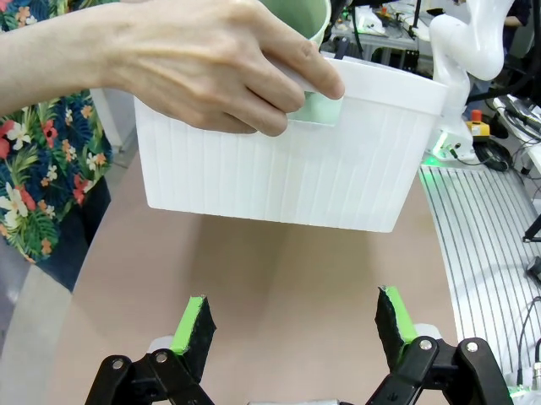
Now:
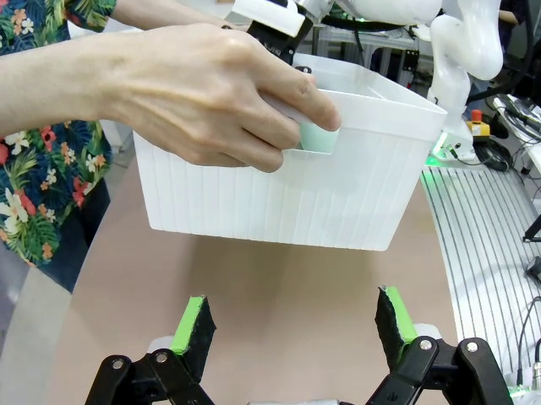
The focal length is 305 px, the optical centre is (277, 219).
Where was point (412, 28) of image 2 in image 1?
[411, 28]
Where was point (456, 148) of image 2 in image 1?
[456, 148]
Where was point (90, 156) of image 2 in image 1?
[91, 154]
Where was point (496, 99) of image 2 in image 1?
[496, 100]
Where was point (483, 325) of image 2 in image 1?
[483, 325]
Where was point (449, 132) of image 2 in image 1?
[449, 132]
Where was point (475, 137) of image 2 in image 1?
[475, 138]
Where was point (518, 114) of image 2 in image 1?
[518, 114]
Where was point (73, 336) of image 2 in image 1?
[73, 335]
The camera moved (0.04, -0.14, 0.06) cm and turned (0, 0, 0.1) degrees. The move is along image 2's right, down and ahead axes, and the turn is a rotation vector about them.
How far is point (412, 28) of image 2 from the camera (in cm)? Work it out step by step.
In image 1: (411, 28)
Lens distortion: too large to triangulate
Depth by eye ≈ 161.1 cm
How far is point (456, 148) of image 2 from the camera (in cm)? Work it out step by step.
In image 1: (456, 148)
Lens distortion: too large to triangulate
Depth by eye ≈ 79.4 cm
